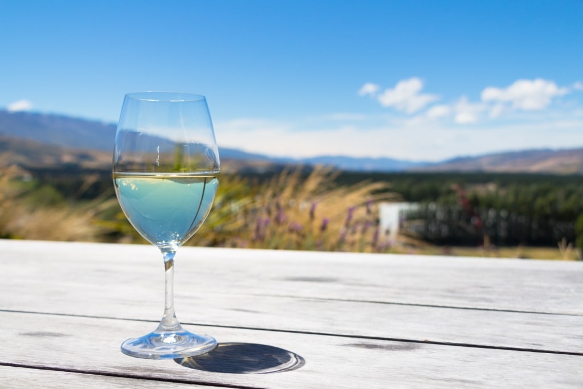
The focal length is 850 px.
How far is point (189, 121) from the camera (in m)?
0.660
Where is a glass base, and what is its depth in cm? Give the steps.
Location: (168, 344)
Edge pixels: (121, 347), (216, 342)
Apparent size = √((216 − 121)² + (347 − 342)²) = 95 px
Real size ≈ 7.2 cm
Distance from the camera = focal length × real size ÷ apparent size = 850 × 7.2 ÷ 95 = 64.4 cm
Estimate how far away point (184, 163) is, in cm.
65.2
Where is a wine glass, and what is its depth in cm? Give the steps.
Location: (167, 195)
Edge pixels: (164, 92), (169, 356)
Apparent size = √((169 − 164)² + (356 − 92)²) = 264 px
Real size ≈ 20.3 cm
Distance from the camera = focal length × real size ÷ apparent size = 850 × 20.3 ÷ 264 = 65.4 cm
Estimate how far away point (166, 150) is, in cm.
65.2
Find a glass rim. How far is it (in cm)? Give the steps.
Location: (165, 96)
Edge pixels: (125, 95), (205, 98)
Apparent size = √((205 − 125)² + (98 − 95)²) = 80 px
Real size ≈ 6.3 cm
Distance from the camera = focal length × real size ÷ apparent size = 850 × 6.3 ÷ 80 = 66.9 cm
